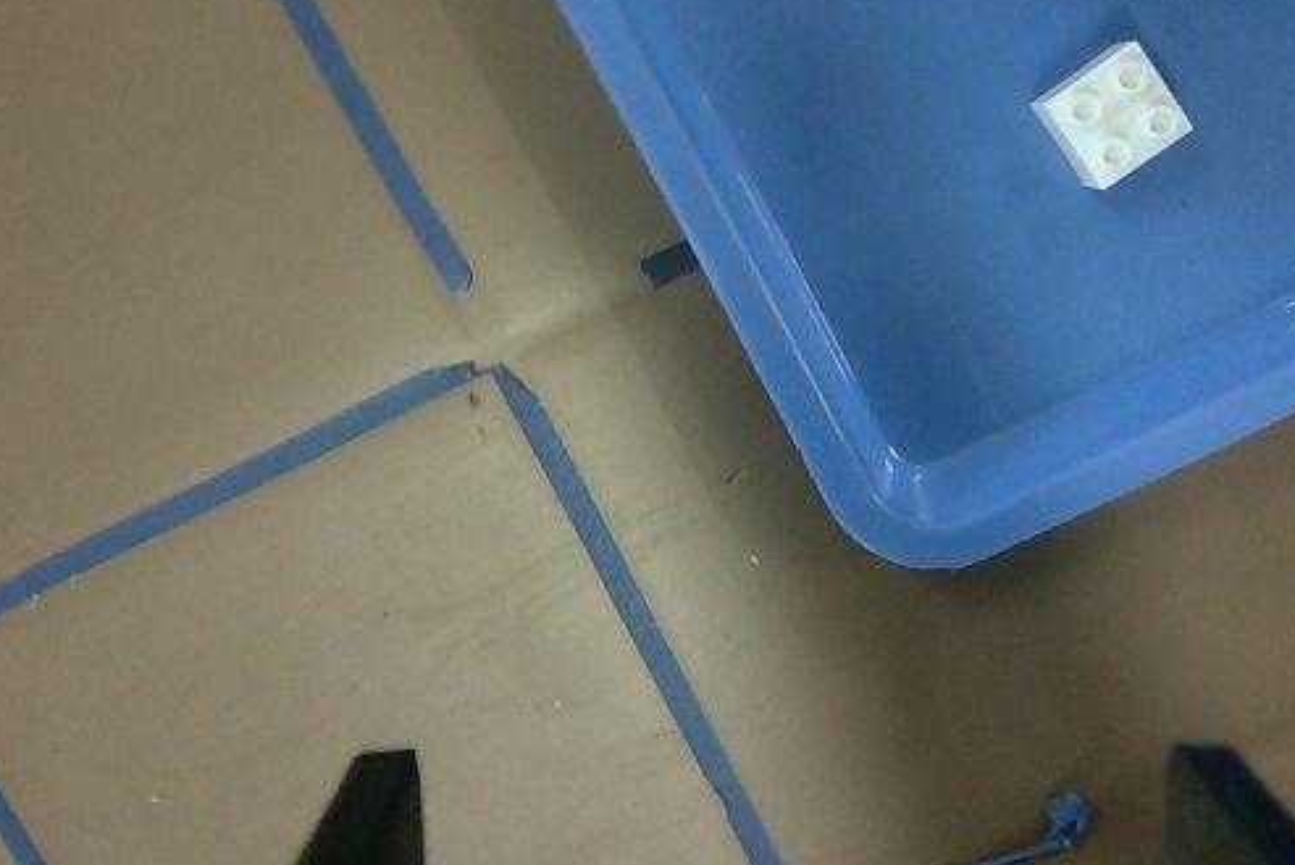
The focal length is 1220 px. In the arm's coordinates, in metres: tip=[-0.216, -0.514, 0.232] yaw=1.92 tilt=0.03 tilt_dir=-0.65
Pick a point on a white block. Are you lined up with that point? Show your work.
White block: pixel (1115, 114)
Going straight down, the gripper lands at: (766, 402)
Gap right in the image ~ 0.105 m
Gap up in the image ~ 0.090 m
Image right, in the arm's axes = (cos(yaw), sin(yaw)) = (cos(1.92), sin(1.92)) = (-0.342, 0.940)
Image up, in the arm's axes = (-sin(yaw), cos(yaw)) = (-0.940, -0.342)
Move = gap right * image right + gap up * image up = 0.105 * (-0.342, 0.940) + 0.090 * (-0.940, -0.342) = (-0.121, 0.068) m
Target = tip + move = (-0.216, -0.514) + (-0.121, 0.068) = (-0.337, -0.446) m
Length of the move = sqrt((-0.121)**2 + 0.068**2) = 0.139 m
Lined up (within 0.02 m)? 0.139 >= 0.02, so no
